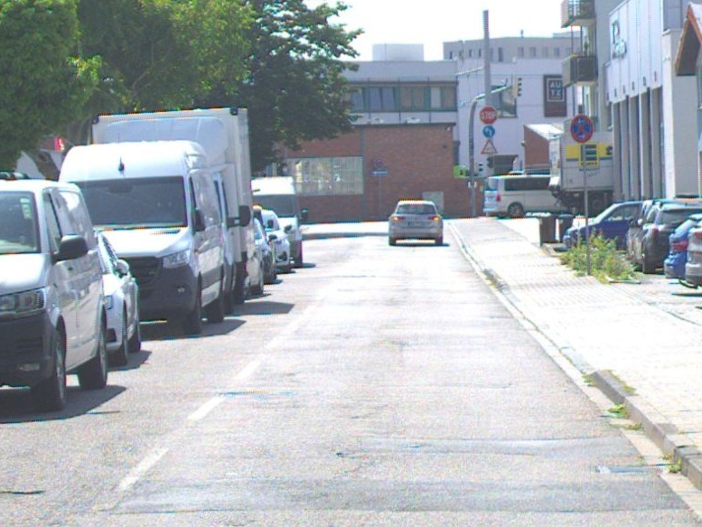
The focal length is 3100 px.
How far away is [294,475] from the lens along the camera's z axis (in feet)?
62.1

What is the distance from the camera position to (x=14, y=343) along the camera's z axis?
25090mm

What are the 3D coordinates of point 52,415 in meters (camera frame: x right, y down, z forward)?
(-2.42, 1.22, 25.31)

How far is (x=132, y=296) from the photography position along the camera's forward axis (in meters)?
32.7

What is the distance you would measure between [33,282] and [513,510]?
9.38 metres

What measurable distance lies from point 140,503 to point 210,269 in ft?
75.0

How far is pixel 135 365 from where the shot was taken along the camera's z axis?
96.2ft

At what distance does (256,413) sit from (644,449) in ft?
15.4

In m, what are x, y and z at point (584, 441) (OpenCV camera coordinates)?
(1.63, 1.23, 21.53)

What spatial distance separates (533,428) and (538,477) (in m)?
4.02

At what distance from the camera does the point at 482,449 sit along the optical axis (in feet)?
68.0

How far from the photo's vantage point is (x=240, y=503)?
55.4ft

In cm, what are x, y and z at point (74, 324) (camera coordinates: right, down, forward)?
(-224, 49, 2531)

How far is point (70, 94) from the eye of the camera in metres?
52.2

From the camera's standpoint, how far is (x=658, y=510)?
16.5 m

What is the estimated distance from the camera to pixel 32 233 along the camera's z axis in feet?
88.4
